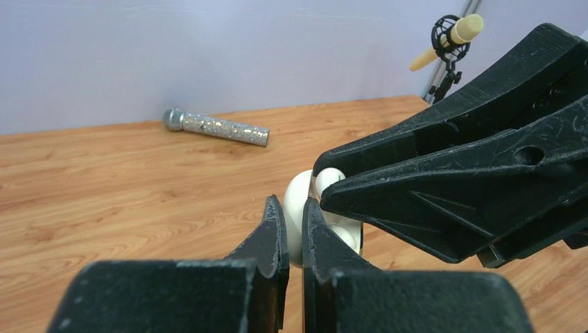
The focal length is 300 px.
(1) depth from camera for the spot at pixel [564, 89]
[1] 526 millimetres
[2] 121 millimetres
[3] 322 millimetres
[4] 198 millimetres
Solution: [2] 121 millimetres
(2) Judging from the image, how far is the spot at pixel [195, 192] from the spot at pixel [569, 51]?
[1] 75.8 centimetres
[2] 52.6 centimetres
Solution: [2] 52.6 centimetres
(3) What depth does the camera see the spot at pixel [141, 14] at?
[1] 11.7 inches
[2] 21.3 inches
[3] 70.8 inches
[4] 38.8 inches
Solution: [2] 21.3 inches
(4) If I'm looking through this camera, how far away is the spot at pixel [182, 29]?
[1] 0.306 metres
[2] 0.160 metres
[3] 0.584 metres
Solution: [3] 0.584 metres
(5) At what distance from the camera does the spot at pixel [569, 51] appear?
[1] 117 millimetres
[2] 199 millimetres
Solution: [1] 117 millimetres
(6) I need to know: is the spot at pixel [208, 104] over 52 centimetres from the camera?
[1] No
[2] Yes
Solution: [2] Yes
